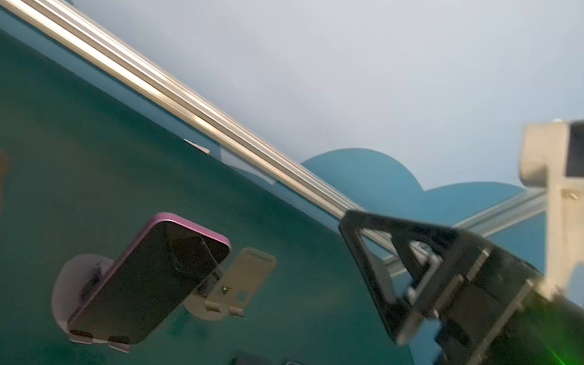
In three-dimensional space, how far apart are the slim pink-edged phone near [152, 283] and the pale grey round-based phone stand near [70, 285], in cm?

11.9 centimetres

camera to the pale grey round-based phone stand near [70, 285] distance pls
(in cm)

32.4 centimetres

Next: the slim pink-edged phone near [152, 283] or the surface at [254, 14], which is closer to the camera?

the slim pink-edged phone near [152, 283]

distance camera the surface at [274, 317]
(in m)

0.523 metres

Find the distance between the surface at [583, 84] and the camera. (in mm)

596 millimetres

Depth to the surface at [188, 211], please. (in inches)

19.4 inches

